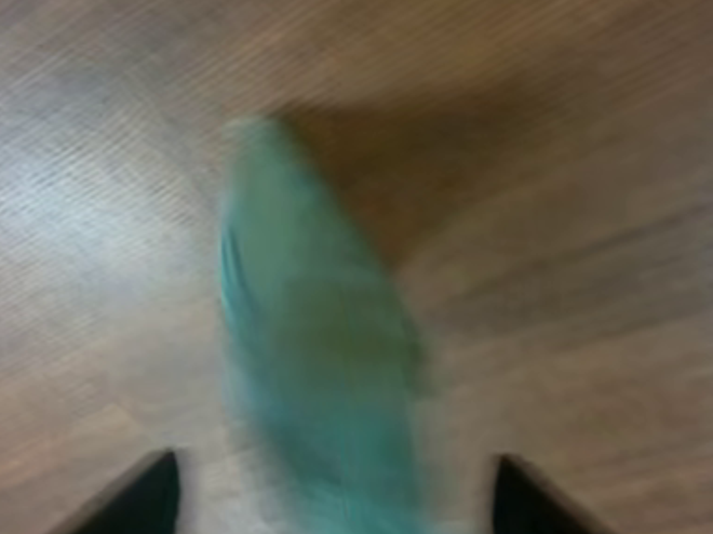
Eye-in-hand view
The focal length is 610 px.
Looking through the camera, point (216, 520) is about 23.5 centimeters away.
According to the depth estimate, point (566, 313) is 17.7 centimeters from the camera.
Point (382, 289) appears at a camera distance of 18.3 centimeters.
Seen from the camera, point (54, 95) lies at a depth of 18.0 centimeters.
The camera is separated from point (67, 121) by 18.3 centimeters.
